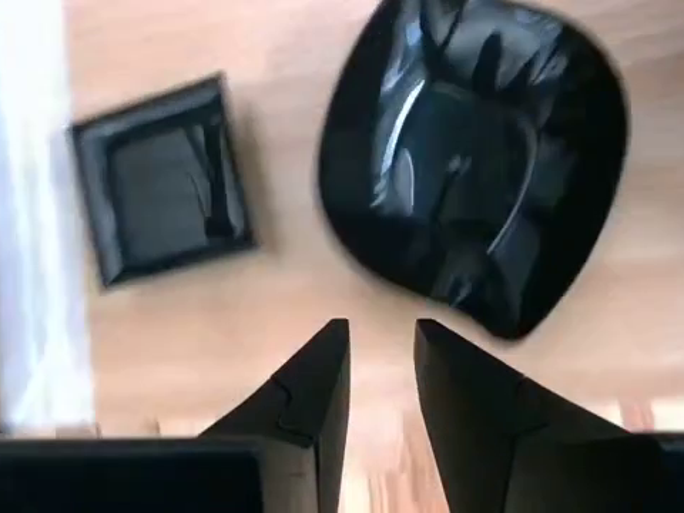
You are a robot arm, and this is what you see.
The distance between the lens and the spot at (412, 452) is 0.156 m.
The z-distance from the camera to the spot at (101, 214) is 0.166 m.
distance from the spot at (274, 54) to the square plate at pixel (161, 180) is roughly 0.060 m
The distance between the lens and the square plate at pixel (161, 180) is 0.167 m.
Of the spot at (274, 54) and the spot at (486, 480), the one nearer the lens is the spot at (486, 480).
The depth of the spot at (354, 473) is 0.160 m.
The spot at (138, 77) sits 0.177 m from the camera.
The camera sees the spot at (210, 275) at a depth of 0.169 m.
